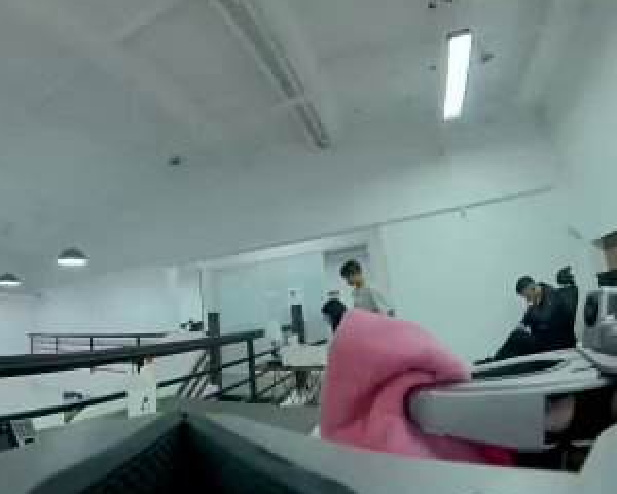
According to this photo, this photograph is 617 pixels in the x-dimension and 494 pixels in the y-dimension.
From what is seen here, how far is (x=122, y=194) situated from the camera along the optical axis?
465.9 cm

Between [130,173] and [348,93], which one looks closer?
[348,93]

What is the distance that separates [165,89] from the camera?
2816 millimetres

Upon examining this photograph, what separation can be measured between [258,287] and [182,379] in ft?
14.309

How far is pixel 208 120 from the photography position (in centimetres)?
358.0

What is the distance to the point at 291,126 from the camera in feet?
13.371

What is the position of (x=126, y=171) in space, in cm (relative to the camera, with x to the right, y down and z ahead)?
(-267.6, -119.7, 406.6)

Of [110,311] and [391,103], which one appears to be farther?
[110,311]

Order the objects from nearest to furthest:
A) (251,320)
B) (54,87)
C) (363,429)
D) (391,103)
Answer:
(363,429) < (54,87) < (391,103) < (251,320)

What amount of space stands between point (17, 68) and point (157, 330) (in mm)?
4337

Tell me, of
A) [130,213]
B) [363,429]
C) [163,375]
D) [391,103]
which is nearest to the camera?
[363,429]

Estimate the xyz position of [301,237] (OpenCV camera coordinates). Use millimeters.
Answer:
(-90, -124, 4267)

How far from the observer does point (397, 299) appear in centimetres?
406.8

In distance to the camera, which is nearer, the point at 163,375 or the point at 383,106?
the point at 163,375

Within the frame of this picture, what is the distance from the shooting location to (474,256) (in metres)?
3.894

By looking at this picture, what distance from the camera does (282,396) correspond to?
3236mm

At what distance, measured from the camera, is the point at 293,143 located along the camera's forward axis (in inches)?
174.59

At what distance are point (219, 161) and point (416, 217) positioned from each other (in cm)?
284.5

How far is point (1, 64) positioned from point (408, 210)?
15.507 feet

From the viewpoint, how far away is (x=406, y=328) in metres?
0.196

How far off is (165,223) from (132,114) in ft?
6.806

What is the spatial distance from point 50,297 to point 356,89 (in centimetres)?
649.2

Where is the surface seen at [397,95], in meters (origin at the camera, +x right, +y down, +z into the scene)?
(1.135, -1.754, 3.676)
